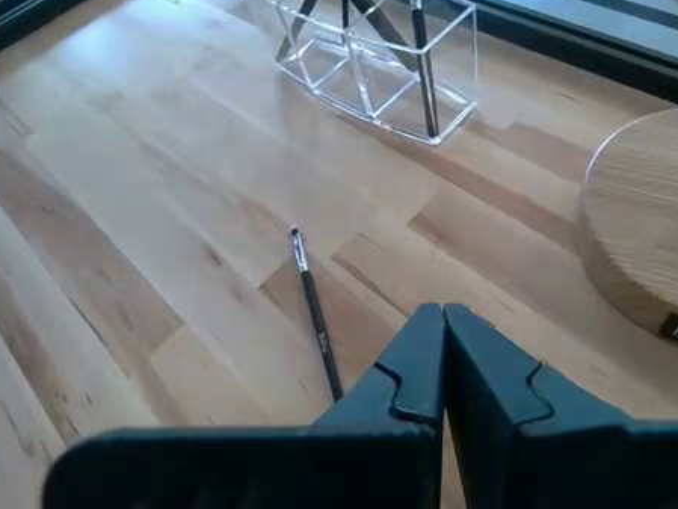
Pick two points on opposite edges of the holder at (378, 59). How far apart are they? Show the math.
Physical size ≈ 17.8 cm
Opposite edges: (275, 55), (477, 55)
Size in the image = 477 - 275 = 202 px
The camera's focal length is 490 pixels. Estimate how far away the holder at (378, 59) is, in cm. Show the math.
Depth = focal length × physical size / size in the image = 490 × 17.8 / 202 = 43.2 cm
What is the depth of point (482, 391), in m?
0.072
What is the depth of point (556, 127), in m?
0.341
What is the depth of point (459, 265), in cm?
29.4
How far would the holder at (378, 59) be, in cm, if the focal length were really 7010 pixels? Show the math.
Depth = focal length × physical size / size in the image = 7010 × 17.8 / 202 = 617.7 cm
